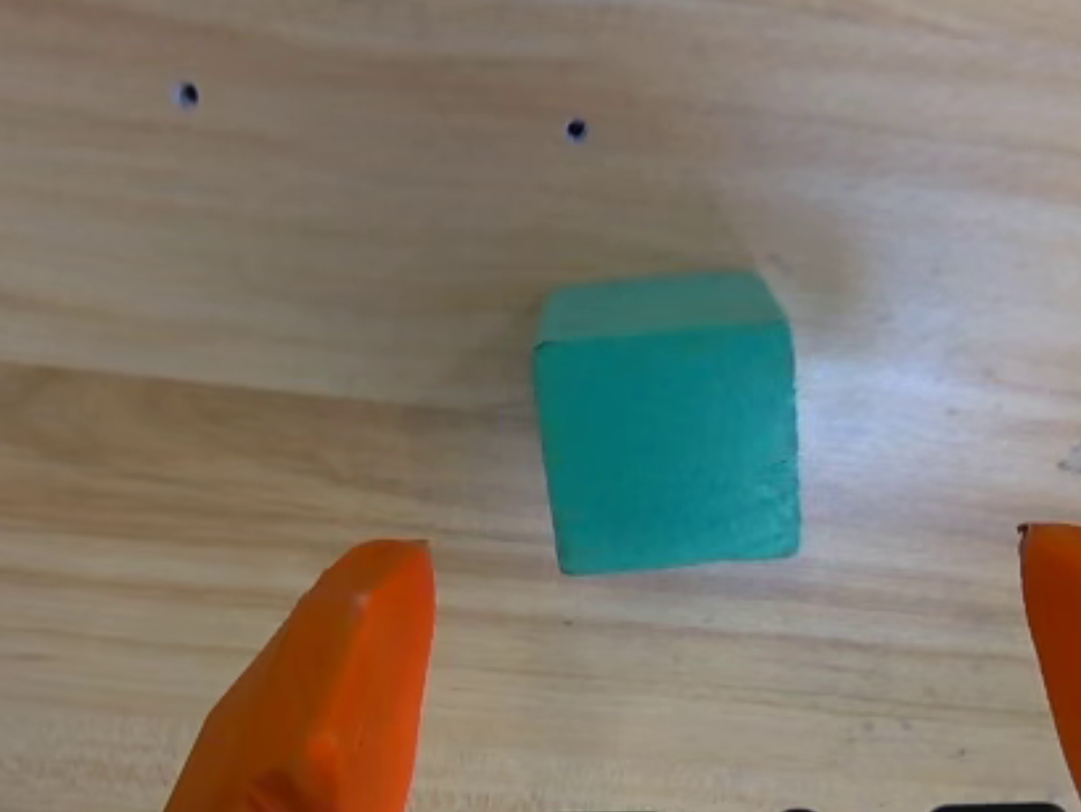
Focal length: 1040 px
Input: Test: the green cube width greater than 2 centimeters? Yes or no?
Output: yes
